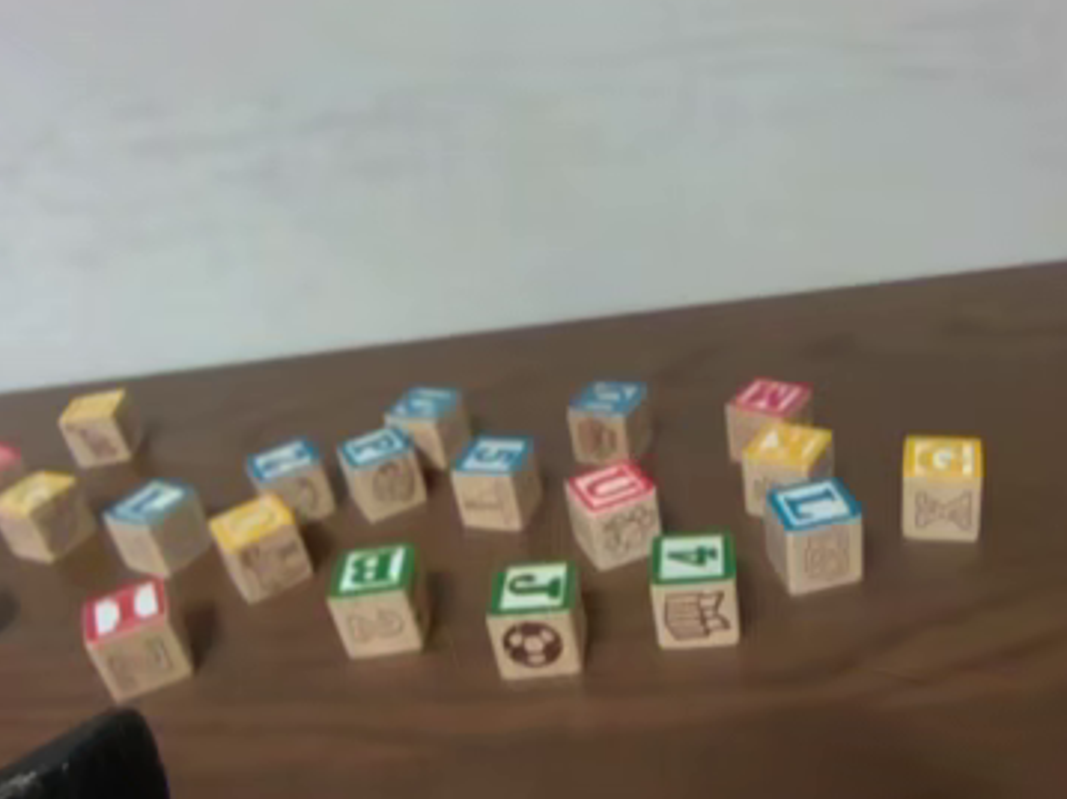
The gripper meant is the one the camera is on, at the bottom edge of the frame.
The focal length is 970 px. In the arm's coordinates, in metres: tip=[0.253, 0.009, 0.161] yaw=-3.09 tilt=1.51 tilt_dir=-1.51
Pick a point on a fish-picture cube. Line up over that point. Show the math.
Fish-picture cube: pixel (612, 490)
Where the gripper would land: below the picture
Offset right in the picture ≈ -0.026 m
Offset up in the picture ≈ 0.272 m
Picture right, in the arm's axes = (cos(yaw), sin(yaw)) = (cos(-3.09), sin(-3.09)) = (-0.999, -0.052)
Picture up, in the arm's axes = (-sin(yaw), cos(yaw)) = (0.052, -0.999)
Move = offset right × picture right + offset up × picture up = -0.026 × (-0.999, -0.052) + 0.272 × (0.052, -0.999) = (0.040, -0.270) m
New position = tip + move = (0.253, 0.009) + (0.040, -0.270) = (0.293, -0.261) m
Distance to move = √(0.040² + (-0.270)²) = 0.273 m
Lined up to begin with (within 0.02 m)? 0.273 ≥ 0.02, so no
